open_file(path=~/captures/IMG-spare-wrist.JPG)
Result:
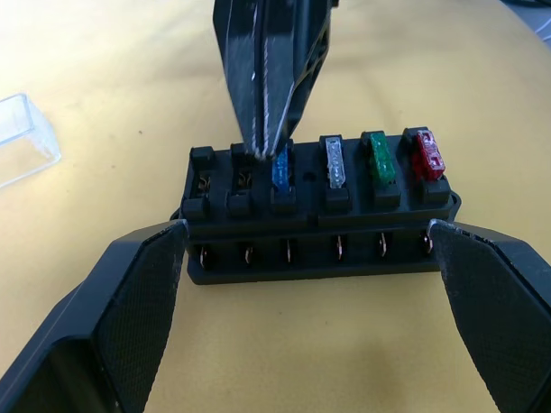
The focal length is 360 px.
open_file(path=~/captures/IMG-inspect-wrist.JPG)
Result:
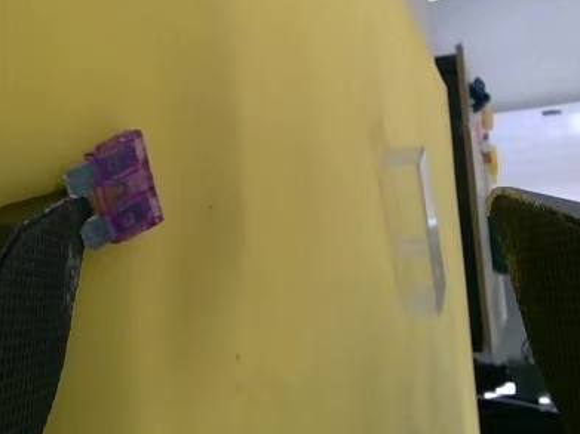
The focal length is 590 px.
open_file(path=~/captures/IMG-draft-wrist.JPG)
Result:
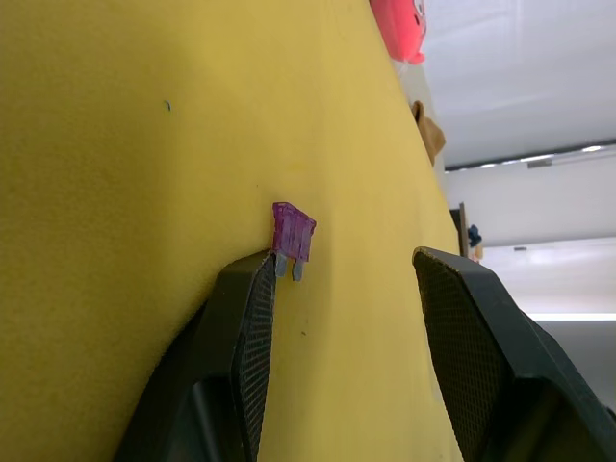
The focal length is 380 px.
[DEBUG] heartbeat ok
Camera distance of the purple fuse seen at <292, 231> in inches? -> 4.3
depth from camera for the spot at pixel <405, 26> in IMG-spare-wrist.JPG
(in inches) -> 8.7
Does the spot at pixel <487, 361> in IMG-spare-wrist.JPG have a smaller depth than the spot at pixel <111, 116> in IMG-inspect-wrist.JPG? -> Yes
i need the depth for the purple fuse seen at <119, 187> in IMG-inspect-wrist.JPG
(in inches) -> 3.9
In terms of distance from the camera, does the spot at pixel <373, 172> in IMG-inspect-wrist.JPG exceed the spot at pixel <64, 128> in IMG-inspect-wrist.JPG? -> Yes
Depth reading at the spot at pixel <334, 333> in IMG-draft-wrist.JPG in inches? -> 5.2
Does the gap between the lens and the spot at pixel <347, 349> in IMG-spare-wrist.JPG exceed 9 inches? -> No
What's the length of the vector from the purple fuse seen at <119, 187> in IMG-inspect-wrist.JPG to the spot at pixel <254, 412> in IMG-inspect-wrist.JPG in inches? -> 3.1
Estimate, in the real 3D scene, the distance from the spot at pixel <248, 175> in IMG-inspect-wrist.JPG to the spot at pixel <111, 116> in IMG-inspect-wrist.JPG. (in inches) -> 2.4
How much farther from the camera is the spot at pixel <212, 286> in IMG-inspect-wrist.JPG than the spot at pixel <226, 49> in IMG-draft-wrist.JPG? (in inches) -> 1.6
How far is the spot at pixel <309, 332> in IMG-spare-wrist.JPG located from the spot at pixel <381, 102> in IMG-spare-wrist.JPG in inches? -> 4.8
